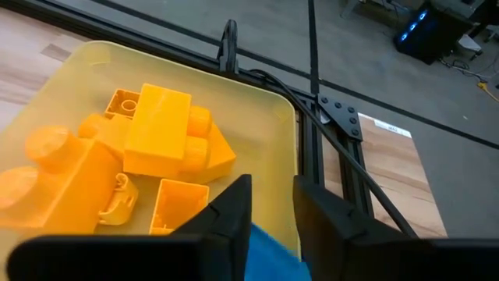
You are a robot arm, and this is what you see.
Input: 200 millimeters forward along the gripper axis — would that still leave it short of the yellow bricks at (157, 133)? (Y/N)
Output: N.
Input: Left or right of the claw is the yellow bin at (284, 117)?
Output: Right.
Input: Which direction and how far sideways to align the fingertips with the yellow bricks at (157, 133)? A rough figure will do.
Output: Left by 75 millimeters.
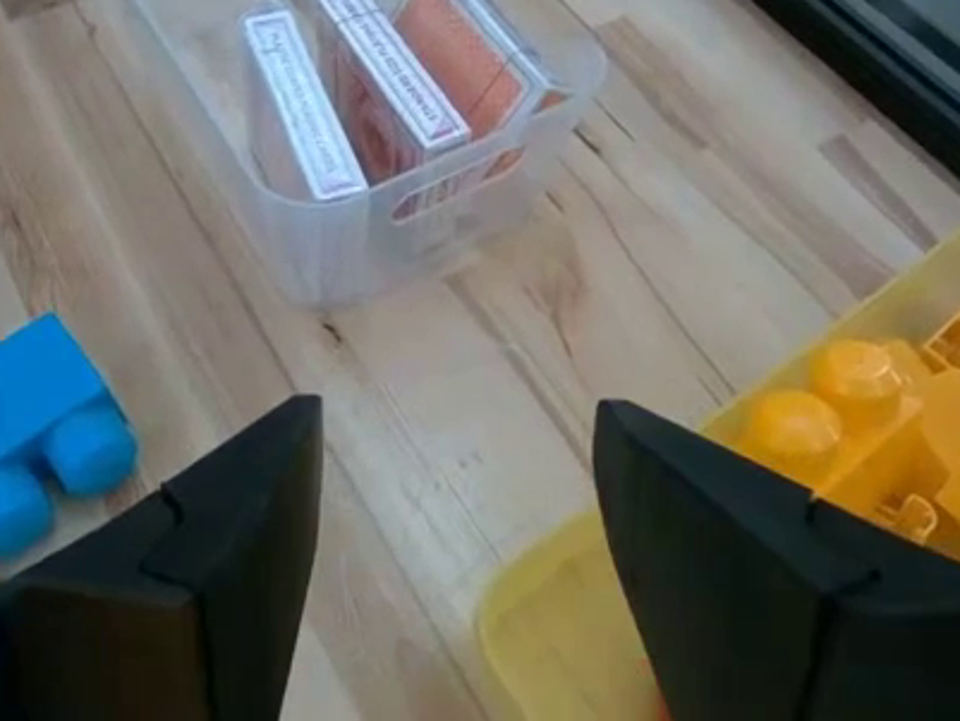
Input: 55 millimeters forward along the gripper axis — would that still leave it short of the yellow bin at (559, 623)? (Y/N)
Output: Y.
Input: Left or right of the claw is the yellow bin at (559, 623)?
Output: Right.
